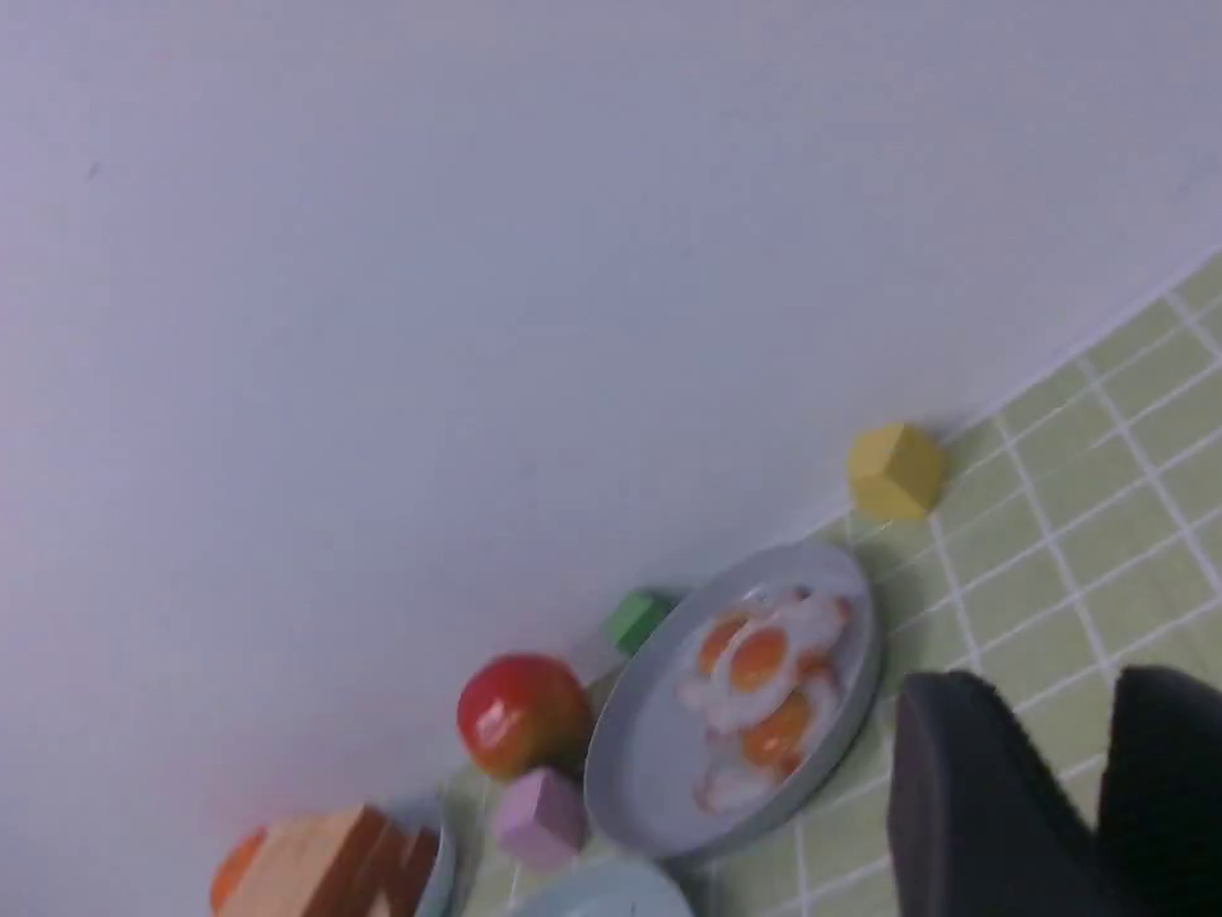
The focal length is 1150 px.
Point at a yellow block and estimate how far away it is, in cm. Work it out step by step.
Pixel: (899, 460)
Opposite edges: (848, 471), (945, 471)
Size in pixels = 945 - 848 = 97 px
Real size ≈ 4.6 cm
Distance = focal length * real size / size in pixels = 1150 * 4.6 / 97 = 54.5 cm
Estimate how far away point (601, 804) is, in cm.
57.6
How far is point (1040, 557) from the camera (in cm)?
46.9
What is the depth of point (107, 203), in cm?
58.2
